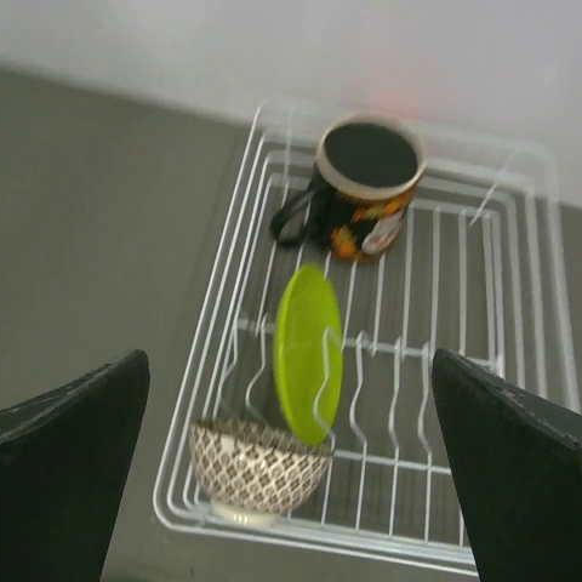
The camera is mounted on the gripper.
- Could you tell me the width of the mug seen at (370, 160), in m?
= 0.104
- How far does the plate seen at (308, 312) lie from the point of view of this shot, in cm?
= 40.2
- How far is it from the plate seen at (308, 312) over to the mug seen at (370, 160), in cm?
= 15.9
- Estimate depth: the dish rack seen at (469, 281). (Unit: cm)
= 54.6
